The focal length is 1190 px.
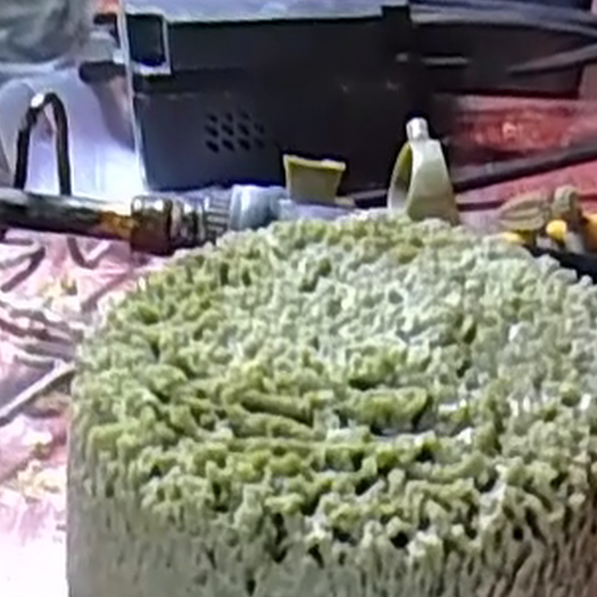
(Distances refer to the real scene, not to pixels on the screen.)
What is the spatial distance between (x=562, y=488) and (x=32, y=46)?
242mm

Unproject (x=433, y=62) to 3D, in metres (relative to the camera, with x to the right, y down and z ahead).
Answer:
(0.040, -0.070, 0.360)

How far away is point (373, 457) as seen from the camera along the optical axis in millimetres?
178

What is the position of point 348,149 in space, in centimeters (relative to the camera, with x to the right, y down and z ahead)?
(1.4, -4.2, 34.7)

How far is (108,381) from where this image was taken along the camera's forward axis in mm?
199

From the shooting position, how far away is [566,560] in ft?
0.585

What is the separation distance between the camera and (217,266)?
8.87 inches

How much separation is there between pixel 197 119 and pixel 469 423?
0.569 feet

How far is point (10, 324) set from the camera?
0.295 metres

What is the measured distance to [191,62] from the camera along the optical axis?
0.329m

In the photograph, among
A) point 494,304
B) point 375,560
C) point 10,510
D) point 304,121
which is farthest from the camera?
point 304,121

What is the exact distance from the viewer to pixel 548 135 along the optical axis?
0.385m

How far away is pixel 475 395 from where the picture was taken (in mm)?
191

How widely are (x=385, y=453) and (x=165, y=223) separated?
0.110 meters

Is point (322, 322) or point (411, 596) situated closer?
point (411, 596)

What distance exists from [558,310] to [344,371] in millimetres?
47

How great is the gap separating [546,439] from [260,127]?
0.179m

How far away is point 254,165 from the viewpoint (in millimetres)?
344

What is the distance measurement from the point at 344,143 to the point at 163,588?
0.189m

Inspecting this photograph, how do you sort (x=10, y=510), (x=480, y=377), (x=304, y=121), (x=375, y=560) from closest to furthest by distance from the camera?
(x=375, y=560), (x=480, y=377), (x=10, y=510), (x=304, y=121)

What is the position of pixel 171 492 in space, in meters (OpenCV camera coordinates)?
(-0.019, 0.029, 0.178)

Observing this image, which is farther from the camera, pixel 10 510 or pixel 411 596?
pixel 10 510
